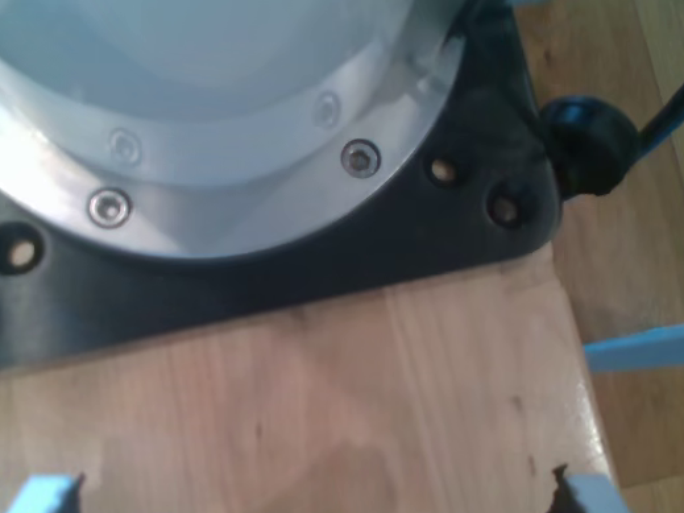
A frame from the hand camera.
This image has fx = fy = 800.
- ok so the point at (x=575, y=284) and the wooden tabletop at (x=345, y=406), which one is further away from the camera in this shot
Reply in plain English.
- Of the point at (x=575, y=284) and the wooden tabletop at (x=345, y=406), the more distant from the viewpoint is the point at (x=575, y=284).
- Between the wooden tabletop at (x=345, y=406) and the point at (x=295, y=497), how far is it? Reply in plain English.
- The estimated distance from the wooden tabletop at (x=345, y=406) to the point at (x=295, y=497) is 2.3 centimeters.
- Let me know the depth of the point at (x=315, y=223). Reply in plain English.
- The estimated depth of the point at (x=315, y=223) from the camera is 16.5 centimeters.
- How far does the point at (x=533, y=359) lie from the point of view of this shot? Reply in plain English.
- Seen from the camera, the point at (x=533, y=359) lies at a depth of 18.9 centimeters.
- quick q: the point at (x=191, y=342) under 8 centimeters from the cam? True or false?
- False
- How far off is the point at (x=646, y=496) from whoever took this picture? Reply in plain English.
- The point at (x=646, y=496) sits 95.8 centimeters from the camera.
